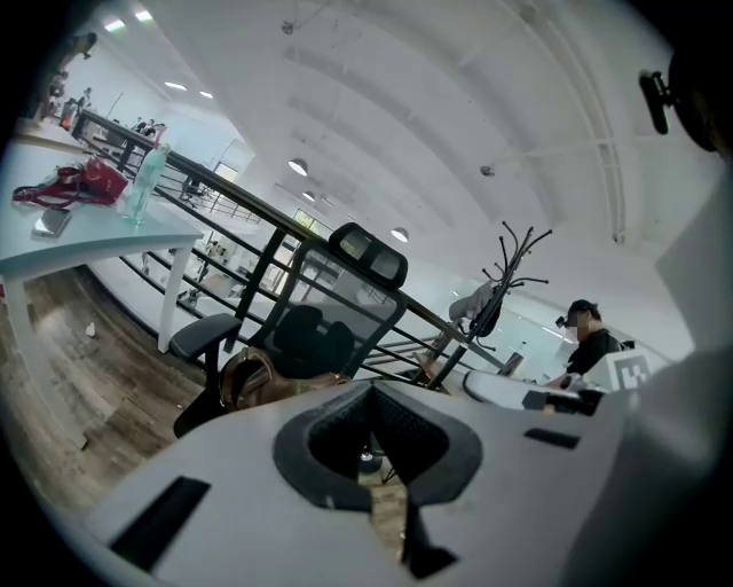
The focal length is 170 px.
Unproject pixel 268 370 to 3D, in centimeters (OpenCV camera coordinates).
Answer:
(-25.7, 20.2, 38.9)

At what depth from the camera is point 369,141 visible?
9.473 ft

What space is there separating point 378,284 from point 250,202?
732 millimetres

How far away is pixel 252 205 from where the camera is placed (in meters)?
0.69

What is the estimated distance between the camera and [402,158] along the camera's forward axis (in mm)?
2946

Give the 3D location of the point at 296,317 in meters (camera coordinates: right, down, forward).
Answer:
(-0.277, 0.093, 0.634)

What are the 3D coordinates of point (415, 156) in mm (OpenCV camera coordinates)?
(911, -2636, 2757)

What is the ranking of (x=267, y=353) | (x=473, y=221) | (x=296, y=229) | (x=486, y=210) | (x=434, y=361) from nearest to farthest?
(x=267, y=353), (x=296, y=229), (x=434, y=361), (x=486, y=210), (x=473, y=221)

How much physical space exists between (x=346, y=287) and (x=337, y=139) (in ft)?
13.76

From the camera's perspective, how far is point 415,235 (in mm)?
4736

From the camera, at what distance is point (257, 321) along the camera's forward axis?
0.89 metres

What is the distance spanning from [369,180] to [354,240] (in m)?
4.23

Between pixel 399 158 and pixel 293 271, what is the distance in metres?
3.68

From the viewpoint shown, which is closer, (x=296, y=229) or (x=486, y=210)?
(x=296, y=229)

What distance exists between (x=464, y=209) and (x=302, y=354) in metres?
4.06

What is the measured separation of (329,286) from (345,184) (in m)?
4.86

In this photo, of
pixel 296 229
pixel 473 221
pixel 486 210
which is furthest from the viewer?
pixel 473 221

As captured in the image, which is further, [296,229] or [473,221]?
[473,221]

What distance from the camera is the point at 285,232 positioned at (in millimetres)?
773

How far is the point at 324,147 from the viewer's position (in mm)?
3376

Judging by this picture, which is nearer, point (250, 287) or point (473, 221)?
point (250, 287)

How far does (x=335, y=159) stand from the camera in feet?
12.14

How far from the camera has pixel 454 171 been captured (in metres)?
2.57
